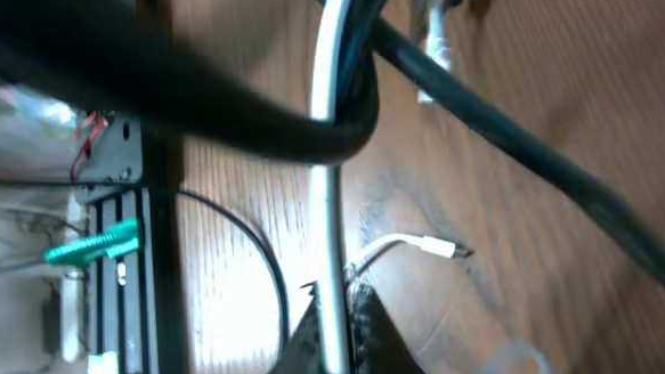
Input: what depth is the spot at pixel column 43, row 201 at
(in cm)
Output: I'd say 143.1 centimetres.
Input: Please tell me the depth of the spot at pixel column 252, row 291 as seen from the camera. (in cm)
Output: Estimated at 24.3 centimetres.
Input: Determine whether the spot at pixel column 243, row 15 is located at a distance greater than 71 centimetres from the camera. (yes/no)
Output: no
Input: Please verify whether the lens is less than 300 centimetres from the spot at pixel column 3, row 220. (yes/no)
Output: yes
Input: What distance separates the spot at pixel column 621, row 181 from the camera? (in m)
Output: Depth: 0.181 metres.
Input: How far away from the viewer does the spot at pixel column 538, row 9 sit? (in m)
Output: The camera is 0.217 metres from the spot at pixel column 538, row 9.
